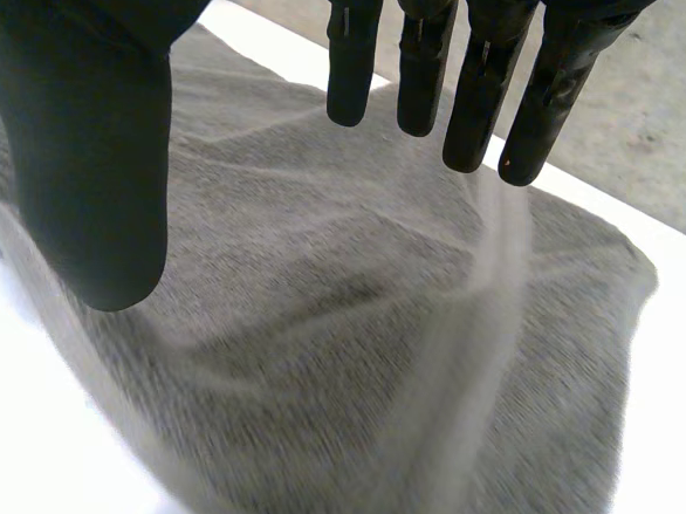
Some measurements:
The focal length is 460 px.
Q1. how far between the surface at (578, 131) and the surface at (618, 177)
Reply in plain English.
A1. That's roughly 7.5 centimetres.

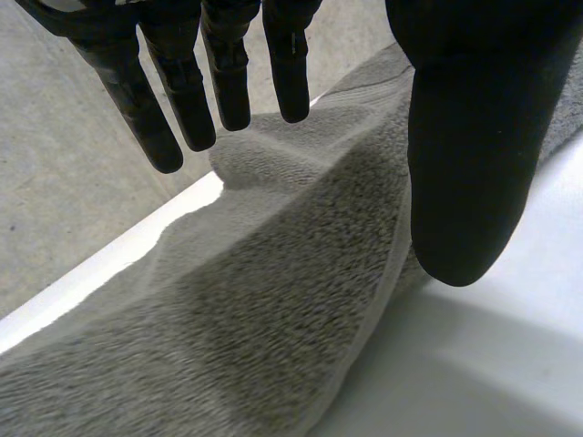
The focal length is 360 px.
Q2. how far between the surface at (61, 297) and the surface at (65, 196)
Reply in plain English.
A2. That's roughly 16.2 centimetres.

